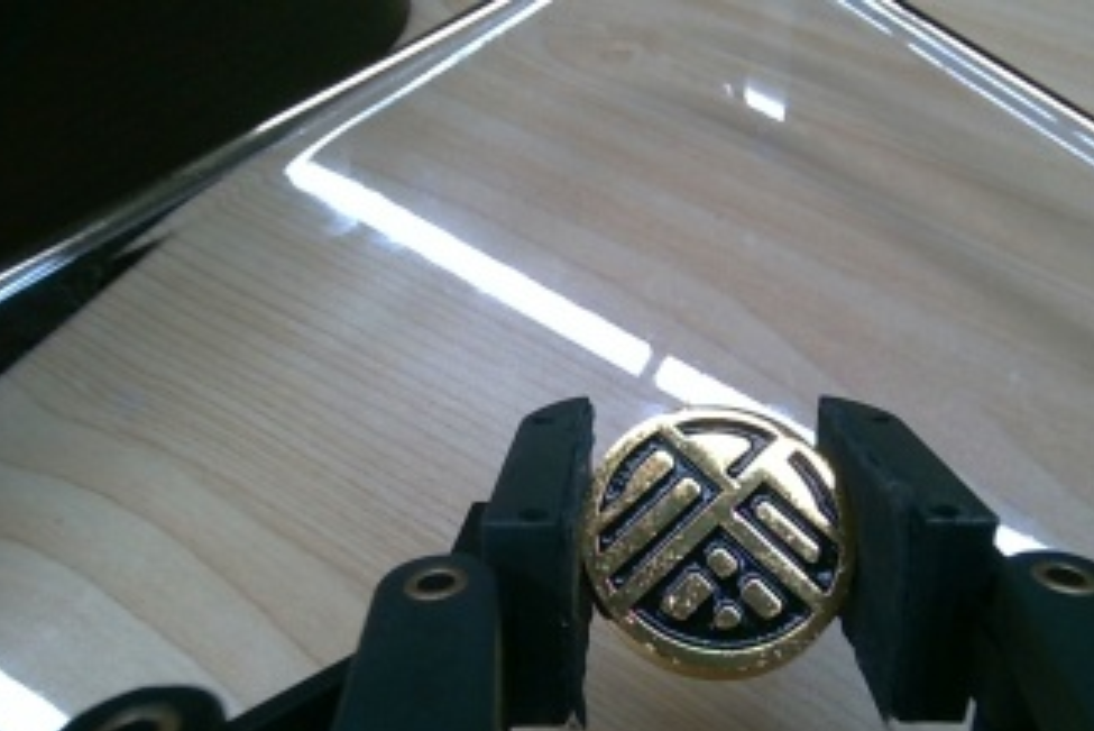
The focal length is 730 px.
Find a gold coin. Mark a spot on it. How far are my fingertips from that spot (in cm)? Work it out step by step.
Where the fingertips would meet: at (698, 460), depth ≈ 11.2 cm
Gold coin: at (718, 554), depth ≈ 8.9 cm
Ahead = object depth - fingertip depth = 8.9 - 11.2 = -2.3 cm
Right of the fingertips ≈ 0.1 cm
Down from the fingertips ≈ 1.0 cm
Straight-line distance = √(ahead² + right² + down²) = √((-2.3)² + 0.1² + 1.0²) = 2.5 cm
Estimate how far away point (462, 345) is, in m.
0.164
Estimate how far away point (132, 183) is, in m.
0.166
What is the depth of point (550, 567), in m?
0.073
